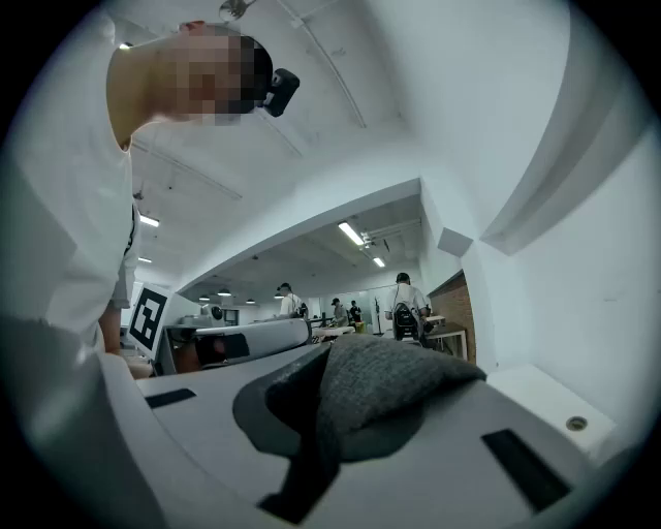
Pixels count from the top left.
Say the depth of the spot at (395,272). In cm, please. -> approx. 614 centimetres
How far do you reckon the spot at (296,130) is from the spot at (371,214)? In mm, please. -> approx. 2355 millimetres
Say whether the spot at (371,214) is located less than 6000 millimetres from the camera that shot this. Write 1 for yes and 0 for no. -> 1
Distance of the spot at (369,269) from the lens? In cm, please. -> approx. 625 centimetres
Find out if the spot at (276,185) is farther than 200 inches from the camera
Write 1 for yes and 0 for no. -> 0
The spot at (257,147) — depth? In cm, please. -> approx. 195 centimetres
